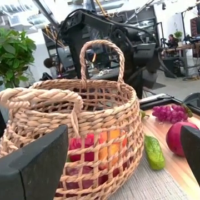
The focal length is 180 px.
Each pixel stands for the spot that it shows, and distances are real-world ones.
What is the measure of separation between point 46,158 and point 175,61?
17.723 feet

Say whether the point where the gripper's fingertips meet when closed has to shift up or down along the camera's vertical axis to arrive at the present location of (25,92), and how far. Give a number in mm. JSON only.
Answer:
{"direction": "up", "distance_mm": 26}

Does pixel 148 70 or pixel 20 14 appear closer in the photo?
pixel 148 70

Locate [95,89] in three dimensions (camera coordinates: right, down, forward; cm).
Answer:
(-1.2, -2.8, 49.0)

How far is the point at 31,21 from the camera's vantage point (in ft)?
14.612

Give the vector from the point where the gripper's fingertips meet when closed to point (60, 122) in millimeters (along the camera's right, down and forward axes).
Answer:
(-72, 13, 150)

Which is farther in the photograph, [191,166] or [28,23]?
[28,23]

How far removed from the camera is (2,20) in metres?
4.278

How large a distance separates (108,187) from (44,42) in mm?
4745

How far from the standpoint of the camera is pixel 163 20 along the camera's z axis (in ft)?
15.844

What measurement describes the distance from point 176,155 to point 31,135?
0.329 m

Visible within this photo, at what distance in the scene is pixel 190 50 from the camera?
4.726 m

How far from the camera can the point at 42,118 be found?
10.74 inches

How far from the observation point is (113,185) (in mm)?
275

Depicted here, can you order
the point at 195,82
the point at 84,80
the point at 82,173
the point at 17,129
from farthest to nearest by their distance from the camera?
the point at 195,82, the point at 84,80, the point at 17,129, the point at 82,173

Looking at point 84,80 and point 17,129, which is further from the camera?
point 84,80

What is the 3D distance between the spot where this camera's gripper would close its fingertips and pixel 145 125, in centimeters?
54.0

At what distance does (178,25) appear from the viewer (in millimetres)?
4739

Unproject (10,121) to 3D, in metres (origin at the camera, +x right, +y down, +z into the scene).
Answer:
(-0.156, 0.038, 0.325)

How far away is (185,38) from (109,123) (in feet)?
17.160

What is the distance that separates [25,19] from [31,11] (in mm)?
236

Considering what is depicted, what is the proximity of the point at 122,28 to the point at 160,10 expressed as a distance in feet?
16.636

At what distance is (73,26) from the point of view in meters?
0.642

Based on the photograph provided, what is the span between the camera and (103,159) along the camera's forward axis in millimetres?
259

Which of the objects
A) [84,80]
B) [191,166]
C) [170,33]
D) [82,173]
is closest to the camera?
[191,166]

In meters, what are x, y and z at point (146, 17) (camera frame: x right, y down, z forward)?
(1.294, -2.301, 4.888)

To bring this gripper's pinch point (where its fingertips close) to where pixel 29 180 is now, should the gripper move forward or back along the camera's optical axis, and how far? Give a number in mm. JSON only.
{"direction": "back", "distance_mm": 43}
